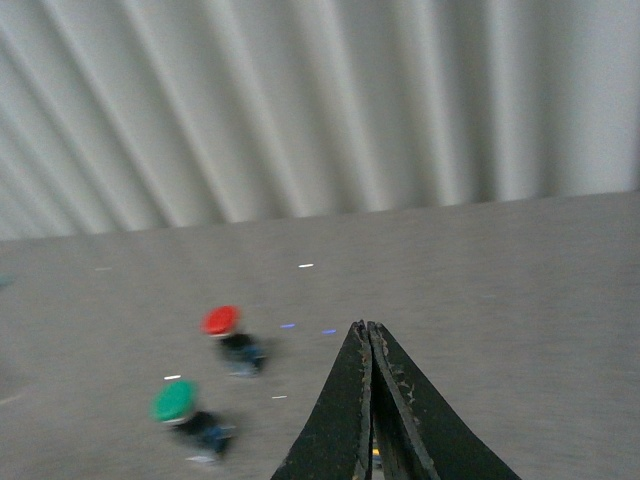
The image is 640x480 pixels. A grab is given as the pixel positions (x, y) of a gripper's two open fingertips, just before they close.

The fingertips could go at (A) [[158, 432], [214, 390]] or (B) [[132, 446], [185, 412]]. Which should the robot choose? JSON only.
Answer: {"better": "A", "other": "finger_hits_object"}

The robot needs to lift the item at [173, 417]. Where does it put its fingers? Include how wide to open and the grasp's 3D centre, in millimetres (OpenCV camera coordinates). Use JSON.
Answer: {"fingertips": [[162, 446], [217, 396]], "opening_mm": 58, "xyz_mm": [-112, 152, 343]}

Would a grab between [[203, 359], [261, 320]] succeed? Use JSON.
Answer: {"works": true}

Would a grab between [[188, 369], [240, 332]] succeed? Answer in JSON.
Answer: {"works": false, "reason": "finger_hits_object"}

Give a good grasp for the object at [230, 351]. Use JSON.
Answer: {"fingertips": [[209, 355], [256, 324]]}

